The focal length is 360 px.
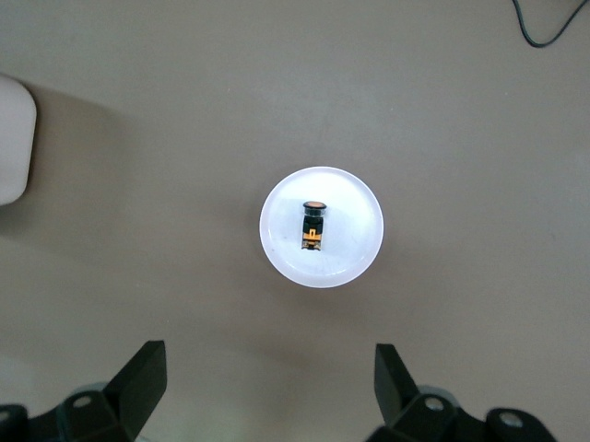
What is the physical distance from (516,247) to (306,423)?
1.468 ft

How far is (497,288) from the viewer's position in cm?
54.7

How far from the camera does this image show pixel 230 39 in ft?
1.70

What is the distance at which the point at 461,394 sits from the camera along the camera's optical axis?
57.9cm

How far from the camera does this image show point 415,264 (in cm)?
55.2

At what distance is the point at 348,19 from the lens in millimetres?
502

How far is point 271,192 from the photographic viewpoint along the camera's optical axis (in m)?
0.53

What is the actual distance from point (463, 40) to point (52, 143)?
64.2cm

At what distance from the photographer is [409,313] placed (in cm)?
56.5

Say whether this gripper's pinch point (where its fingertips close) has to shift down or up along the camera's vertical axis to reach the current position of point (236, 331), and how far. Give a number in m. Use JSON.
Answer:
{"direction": "down", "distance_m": 0.123}

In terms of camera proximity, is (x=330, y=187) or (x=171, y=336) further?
(x=171, y=336)

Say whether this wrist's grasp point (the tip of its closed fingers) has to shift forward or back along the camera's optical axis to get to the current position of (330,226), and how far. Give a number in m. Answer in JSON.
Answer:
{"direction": "forward", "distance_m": 0.384}

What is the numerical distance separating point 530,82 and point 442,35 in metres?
0.14

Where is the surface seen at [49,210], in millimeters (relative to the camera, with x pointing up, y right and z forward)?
(20, -411, 585)

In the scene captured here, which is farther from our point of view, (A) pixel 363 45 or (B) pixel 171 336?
(B) pixel 171 336

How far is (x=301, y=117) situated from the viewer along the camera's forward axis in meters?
0.53

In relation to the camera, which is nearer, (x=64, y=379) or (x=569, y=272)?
(x=569, y=272)

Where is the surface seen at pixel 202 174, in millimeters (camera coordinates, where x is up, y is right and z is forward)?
(75, -148, 556)

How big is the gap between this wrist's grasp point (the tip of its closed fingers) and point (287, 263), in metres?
0.40

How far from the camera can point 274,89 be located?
0.53 metres

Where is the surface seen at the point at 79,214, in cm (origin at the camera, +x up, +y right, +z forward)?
(1.4, -35.8, 58.2)

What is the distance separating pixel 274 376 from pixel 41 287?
1.404ft

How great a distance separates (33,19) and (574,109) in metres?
0.81

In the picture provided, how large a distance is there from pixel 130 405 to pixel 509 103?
57.4cm

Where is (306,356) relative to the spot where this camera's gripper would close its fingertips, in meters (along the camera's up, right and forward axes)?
(-0.163, 0.026, 0.427)

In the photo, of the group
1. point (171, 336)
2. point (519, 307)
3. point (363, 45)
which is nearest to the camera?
point (363, 45)

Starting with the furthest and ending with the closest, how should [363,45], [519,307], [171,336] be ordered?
[171,336]
[519,307]
[363,45]
